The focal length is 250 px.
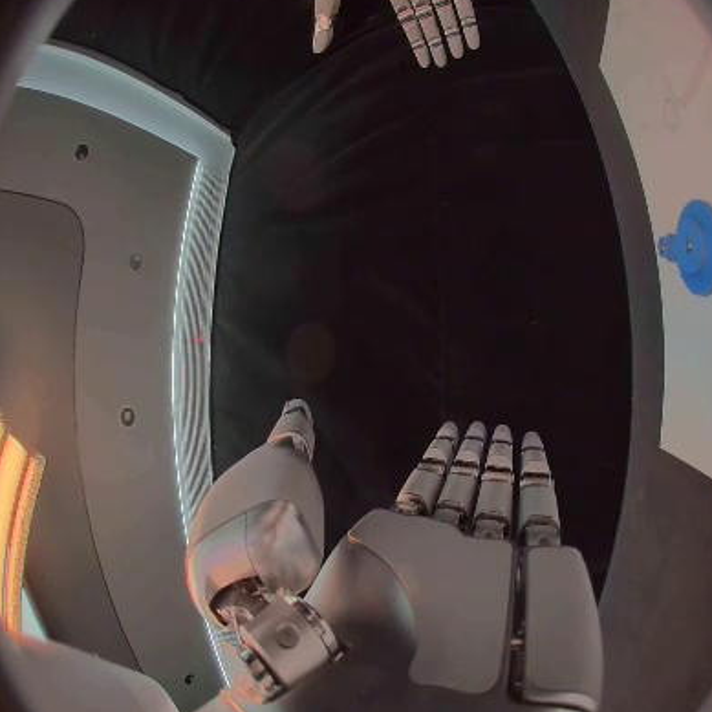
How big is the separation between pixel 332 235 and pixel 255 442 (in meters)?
0.735

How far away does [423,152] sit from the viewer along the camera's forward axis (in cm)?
62.2

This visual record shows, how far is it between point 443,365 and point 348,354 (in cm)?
28.5

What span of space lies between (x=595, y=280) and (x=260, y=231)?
4.023 feet

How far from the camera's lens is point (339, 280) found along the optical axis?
77.2 cm

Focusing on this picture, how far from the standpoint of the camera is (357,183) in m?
0.752

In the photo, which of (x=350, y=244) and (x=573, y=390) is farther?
(x=350, y=244)

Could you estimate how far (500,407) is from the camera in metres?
0.491

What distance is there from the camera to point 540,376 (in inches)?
17.39

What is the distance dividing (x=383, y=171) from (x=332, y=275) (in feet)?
1.031

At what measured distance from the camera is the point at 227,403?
1.157 m

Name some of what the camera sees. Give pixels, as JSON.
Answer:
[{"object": "gear", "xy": [700, 246]}]

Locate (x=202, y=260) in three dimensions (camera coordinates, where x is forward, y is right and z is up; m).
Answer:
(1.294, -0.918, 0.453)

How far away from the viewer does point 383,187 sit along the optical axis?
696mm

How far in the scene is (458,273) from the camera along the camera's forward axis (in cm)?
56.2

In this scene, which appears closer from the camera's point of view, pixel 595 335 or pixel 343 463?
pixel 595 335

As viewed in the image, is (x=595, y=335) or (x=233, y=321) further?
(x=233, y=321)

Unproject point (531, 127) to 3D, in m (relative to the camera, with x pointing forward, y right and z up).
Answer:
(0.443, 0.445, 0.495)
